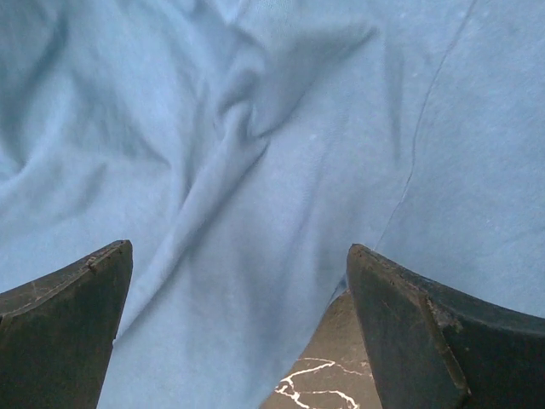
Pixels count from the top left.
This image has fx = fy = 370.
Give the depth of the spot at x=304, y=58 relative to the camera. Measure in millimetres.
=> 186 mm
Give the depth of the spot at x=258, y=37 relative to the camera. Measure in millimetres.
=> 186 mm
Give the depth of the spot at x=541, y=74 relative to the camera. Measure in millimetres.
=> 179 mm
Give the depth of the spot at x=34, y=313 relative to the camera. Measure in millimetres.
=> 77 mm
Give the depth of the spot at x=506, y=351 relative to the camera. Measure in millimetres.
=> 63 mm
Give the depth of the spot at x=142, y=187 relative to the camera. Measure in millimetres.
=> 202 mm
